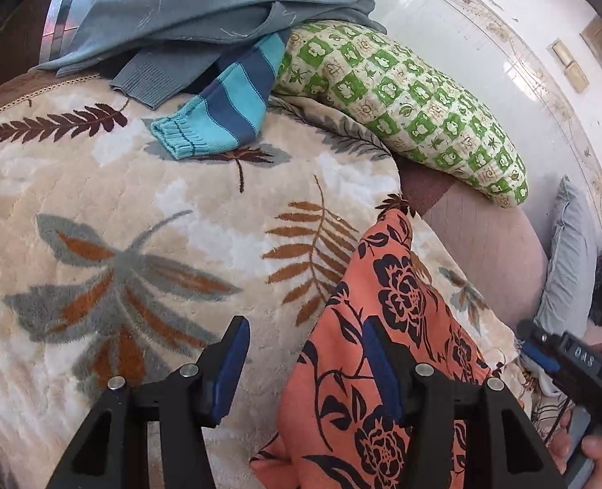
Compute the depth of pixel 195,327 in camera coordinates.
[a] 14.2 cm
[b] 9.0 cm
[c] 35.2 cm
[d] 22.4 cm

[a]

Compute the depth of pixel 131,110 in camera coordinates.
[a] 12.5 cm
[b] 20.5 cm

[b]

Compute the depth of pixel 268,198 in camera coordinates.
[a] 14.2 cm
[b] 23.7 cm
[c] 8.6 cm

[b]

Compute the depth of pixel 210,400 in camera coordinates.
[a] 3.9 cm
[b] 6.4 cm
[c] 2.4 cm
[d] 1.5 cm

[b]

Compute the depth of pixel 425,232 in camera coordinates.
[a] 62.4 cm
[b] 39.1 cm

[b]

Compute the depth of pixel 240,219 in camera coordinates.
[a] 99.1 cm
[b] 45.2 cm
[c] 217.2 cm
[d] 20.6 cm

[d]

